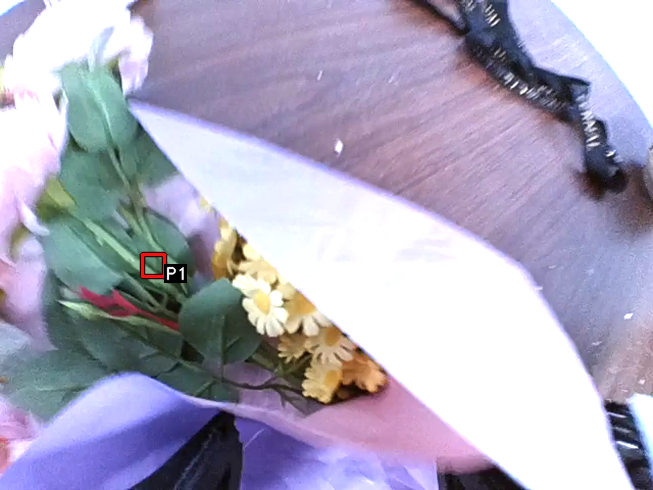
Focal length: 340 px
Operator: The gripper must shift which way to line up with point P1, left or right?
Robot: Left.
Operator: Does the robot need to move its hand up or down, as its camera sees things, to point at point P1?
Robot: Up.
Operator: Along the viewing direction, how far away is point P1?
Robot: 12.9 cm.
